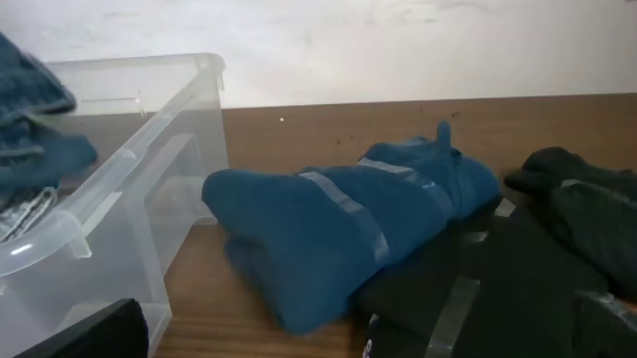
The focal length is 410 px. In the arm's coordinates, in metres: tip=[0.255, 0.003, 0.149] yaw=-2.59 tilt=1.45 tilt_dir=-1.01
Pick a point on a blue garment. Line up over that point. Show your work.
Blue garment: pixel (324, 224)
Where the gripper would land: below the image
Offset right in the image ~ -0.017 m
Offset up in the image ~ 0.144 m
Image right, in the arm's axes = (cos(yaw), sin(yaw)) = (cos(-2.59), sin(-2.59)) = (-0.852, -0.524)
Image up, in the arm's axes = (-sin(yaw), cos(yaw)) = (0.524, -0.852)
Move = offset right * image right + offset up * image up = -0.017 * (-0.852, -0.524) + 0.144 * (0.524, -0.852) = (0.090, -0.114) m
New position = tip + move = (0.255, 0.003) + (0.090, -0.114) = (0.345, -0.111) m
Distance to move = sqrt(0.090**2 + (-0.114)**2) = 0.145 m
Lined up before the move (within 0.02 m)? 0.145 >= 0.02, so no
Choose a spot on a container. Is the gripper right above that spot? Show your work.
Container: pixel (24, 286)
Where the gripper would land: below the image
Offset right in the image ~ -0.146 m
Offset up in the image ~ 0.065 m
Image right, in the arm's axes = (cos(yaw), sin(yaw)) = (cos(-2.59), sin(-2.59)) = (-0.852, -0.524)
Image up, in the arm's axes = (-sin(yaw), cos(yaw)) = (0.524, -0.852)
Move = offset right * image right + offset up * image up = -0.146 * (-0.852, -0.524) + 0.065 * (0.524, -0.852) = (0.158, 0.021) m
New position = tip + move = (0.255, 0.003) + (0.158, 0.021) = (0.413, 0.024) m
Distance to move = sqrt(0.158**2 + 0.021**2) = 0.159 m
Lined up (within 0.02 m)? 0.159 >= 0.02, so no
